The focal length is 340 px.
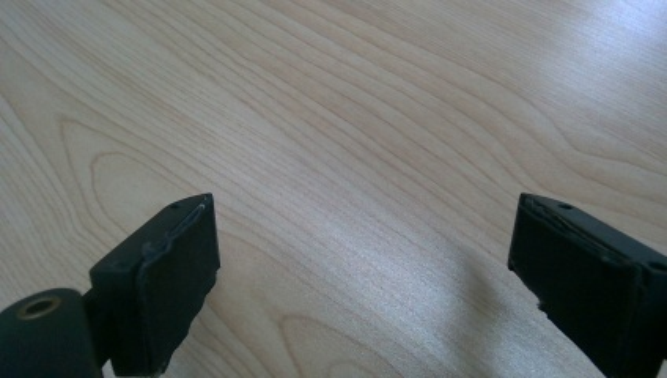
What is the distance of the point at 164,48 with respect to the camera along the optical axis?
16.7 cm

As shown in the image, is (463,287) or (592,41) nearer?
(463,287)

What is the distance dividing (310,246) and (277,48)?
0.101 metres

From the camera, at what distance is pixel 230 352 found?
0.338 ft

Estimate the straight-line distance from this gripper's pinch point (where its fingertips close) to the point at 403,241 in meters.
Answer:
0.021

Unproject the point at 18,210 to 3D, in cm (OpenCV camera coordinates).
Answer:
(-11.7, 0.8, 12.6)

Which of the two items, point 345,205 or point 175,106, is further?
point 175,106

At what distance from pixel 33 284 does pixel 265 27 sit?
0.471 feet

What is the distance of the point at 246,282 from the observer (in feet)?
0.370

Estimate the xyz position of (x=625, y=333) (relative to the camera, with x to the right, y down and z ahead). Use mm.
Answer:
(52, 26, 61)

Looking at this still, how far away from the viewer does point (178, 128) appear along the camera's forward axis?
143 millimetres

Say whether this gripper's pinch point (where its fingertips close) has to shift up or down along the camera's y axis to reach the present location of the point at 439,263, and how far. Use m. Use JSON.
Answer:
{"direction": "down", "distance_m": 0.019}

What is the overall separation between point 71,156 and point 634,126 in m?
0.230

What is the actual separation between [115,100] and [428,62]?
0.468 ft

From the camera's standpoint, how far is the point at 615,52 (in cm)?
16.0

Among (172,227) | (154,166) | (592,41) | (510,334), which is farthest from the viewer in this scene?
(592,41)

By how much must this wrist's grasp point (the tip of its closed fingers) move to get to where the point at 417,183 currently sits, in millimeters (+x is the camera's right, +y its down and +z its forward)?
(23, -8, 17)

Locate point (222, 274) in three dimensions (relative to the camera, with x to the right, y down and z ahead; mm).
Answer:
(-37, 29, 114)

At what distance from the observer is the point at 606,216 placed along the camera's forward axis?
122 mm

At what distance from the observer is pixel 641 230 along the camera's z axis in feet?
0.391

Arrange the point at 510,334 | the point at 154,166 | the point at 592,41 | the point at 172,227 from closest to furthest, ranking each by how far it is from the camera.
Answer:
the point at 172,227, the point at 510,334, the point at 154,166, the point at 592,41

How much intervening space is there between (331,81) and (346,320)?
10.2cm

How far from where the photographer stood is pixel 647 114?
14.3 cm

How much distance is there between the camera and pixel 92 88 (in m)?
0.154

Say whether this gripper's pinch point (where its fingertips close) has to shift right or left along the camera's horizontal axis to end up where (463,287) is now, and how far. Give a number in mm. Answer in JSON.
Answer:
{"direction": "right", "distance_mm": 34}

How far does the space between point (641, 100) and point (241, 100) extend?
17.3cm

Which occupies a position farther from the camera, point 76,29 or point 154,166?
point 76,29
